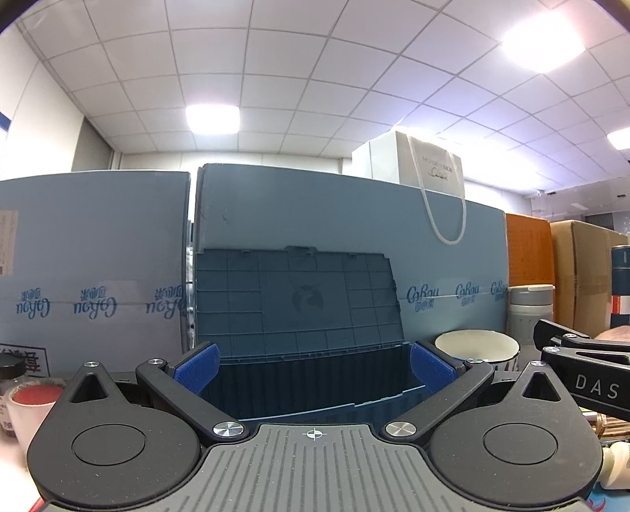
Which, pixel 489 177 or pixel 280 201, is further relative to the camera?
pixel 489 177

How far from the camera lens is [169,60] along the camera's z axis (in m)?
1.727

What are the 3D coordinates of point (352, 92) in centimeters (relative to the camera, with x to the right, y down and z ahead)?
(35.2, -173.4, 245.3)

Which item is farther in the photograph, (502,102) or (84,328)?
(502,102)

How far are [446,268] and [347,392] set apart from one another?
0.204 metres

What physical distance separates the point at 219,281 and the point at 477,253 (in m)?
0.345

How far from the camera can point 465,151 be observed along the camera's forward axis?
3.557 meters

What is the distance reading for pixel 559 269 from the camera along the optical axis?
1.558ft

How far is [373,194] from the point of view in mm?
318

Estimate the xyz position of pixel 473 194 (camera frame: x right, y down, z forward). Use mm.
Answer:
(2817, -1385, 4608)

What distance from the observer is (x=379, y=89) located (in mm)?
2382

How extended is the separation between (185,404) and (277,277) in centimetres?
19.7

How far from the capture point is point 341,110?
2.820 metres

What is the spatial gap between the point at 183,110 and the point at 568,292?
3.420m

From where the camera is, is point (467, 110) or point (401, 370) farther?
point (467, 110)

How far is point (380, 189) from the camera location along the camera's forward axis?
322mm

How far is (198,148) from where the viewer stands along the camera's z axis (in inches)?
141.21

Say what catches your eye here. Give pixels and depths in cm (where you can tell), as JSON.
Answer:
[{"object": "dark blue storage bin", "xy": [315, 390], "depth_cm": 24.9}, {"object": "red-topped tape roll", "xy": [34, 402]}]
